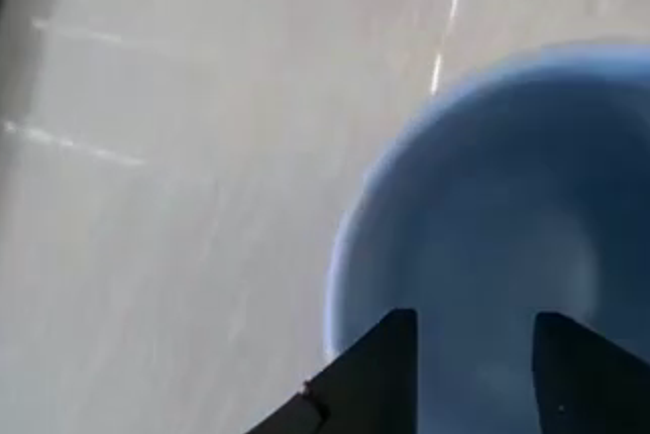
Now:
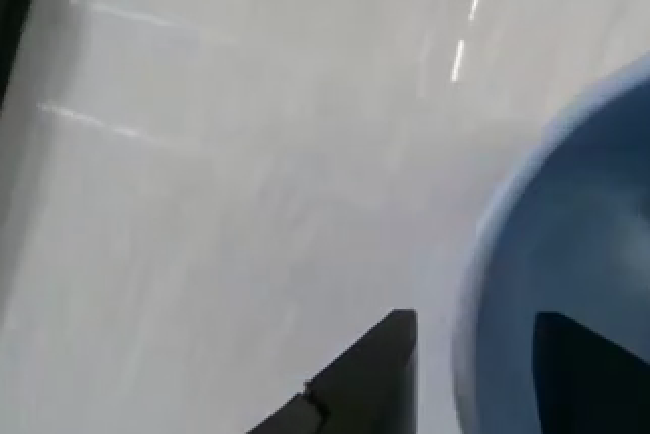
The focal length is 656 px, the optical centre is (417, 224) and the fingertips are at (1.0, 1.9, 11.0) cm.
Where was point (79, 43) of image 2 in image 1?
[42, 65]
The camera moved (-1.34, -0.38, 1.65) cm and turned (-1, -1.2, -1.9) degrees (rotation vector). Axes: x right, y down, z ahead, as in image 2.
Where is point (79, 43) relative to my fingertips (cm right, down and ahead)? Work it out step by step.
In image 1: (42, 65)
Lens distortion: small, but the shift is too small to rely on once the turn is undone
Depth ≈ 21.2 cm
Right of the camera = (x − centre x) × depth ÷ focal length = (79 − 417) × 21.2 ÷ 656 = -10.9 cm
Down from the camera = (y − centre y) × depth ÷ focal length = (43 − 224) × 21.2 ÷ 656 = -5.8 cm
From the fingertips = (right, down, depth) − fingertips = (-10.9, -5.8, 21.2) − (1.0, 1.9, 11.0) = (-11.9, -7.7, 10.2) cm
Between the fingers? no
